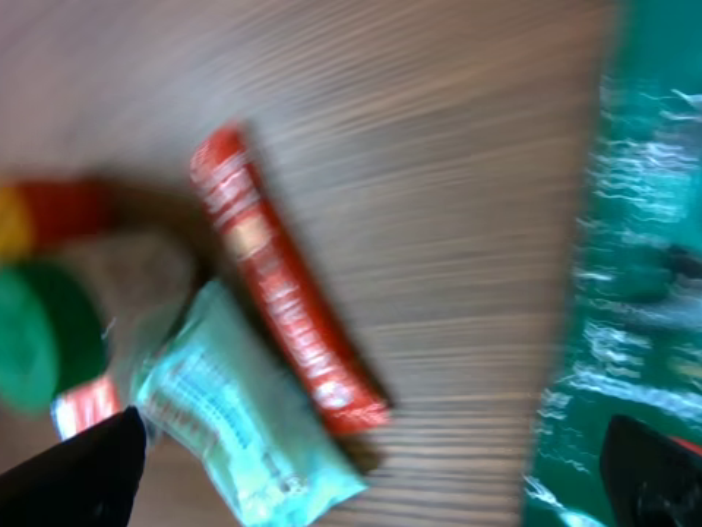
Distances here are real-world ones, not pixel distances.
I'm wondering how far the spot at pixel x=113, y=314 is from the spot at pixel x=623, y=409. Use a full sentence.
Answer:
The actual distance between the spot at pixel x=623, y=409 and the spot at pixel x=113, y=314 is close to 20 centimetres.
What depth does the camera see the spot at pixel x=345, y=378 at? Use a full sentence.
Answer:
The range from the camera to the spot at pixel x=345, y=378 is 22 centimetres.
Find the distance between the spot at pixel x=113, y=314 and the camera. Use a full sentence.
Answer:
The distance from the camera to the spot at pixel x=113, y=314 comes out to 20 centimetres.
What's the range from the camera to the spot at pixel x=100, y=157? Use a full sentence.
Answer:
From the viewpoint of this photo, the spot at pixel x=100, y=157 is 27 centimetres away.
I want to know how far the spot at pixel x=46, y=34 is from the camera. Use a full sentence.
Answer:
Looking through the camera, the spot at pixel x=46, y=34 is about 26 centimetres away.
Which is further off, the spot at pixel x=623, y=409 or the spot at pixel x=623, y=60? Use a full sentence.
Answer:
Between the spot at pixel x=623, y=409 and the spot at pixel x=623, y=60, the greater distance from the camera belongs to the spot at pixel x=623, y=409.
